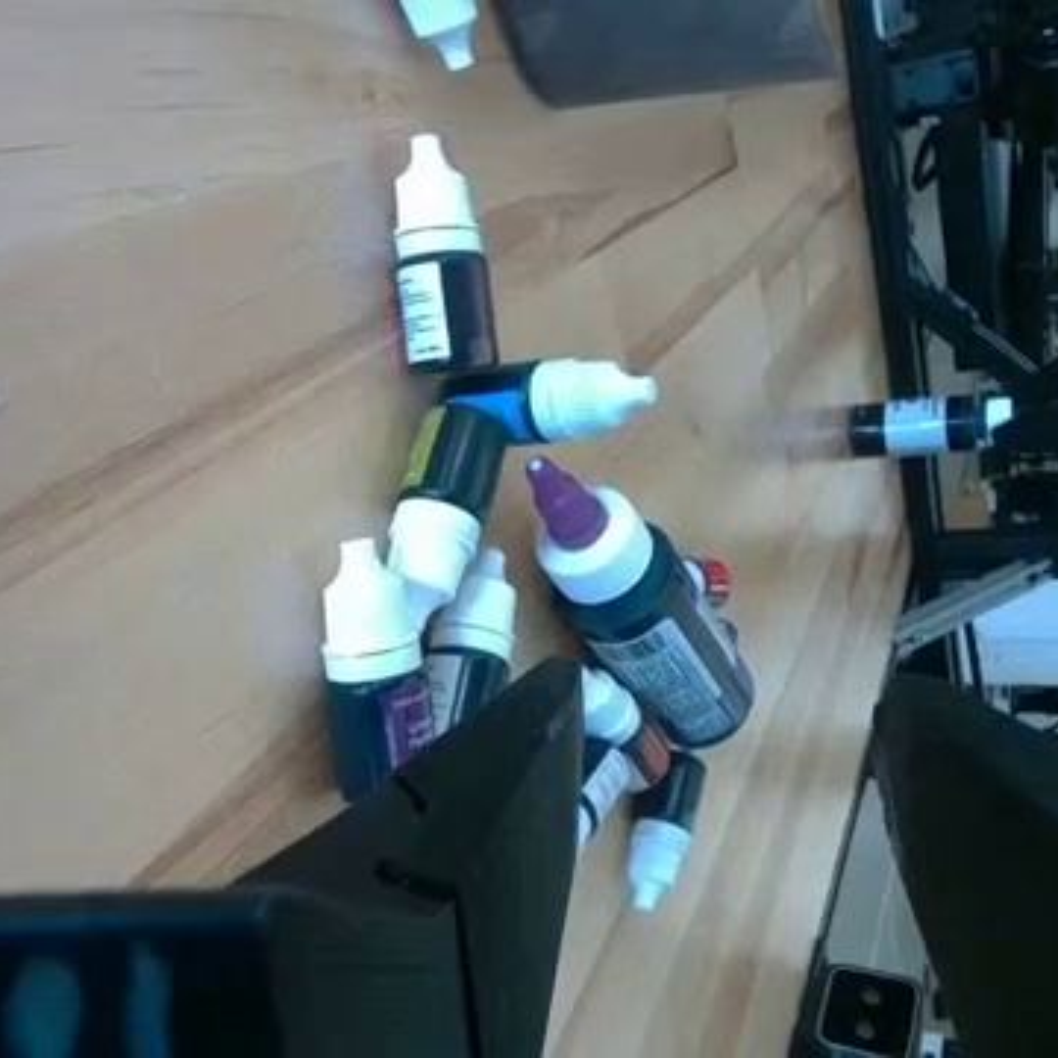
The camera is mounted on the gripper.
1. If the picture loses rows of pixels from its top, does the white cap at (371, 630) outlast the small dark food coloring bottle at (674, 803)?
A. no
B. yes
A
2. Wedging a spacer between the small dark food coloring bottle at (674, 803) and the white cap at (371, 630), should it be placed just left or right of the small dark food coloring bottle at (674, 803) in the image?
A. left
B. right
A
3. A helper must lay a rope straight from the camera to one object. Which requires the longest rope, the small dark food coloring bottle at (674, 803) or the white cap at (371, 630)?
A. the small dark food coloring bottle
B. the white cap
A
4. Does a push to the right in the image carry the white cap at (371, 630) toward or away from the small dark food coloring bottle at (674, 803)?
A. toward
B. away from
A
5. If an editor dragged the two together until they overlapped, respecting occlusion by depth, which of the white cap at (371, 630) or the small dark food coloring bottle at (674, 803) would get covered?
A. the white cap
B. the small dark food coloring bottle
B
